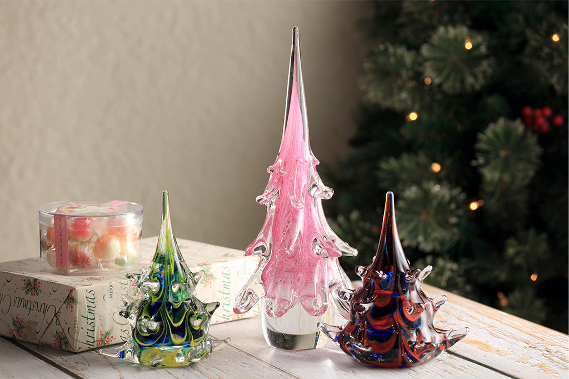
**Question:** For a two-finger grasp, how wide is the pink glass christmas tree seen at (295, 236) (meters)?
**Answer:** 0.068

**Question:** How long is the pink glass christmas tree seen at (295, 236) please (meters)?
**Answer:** 0.217

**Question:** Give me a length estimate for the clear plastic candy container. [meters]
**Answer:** 0.072

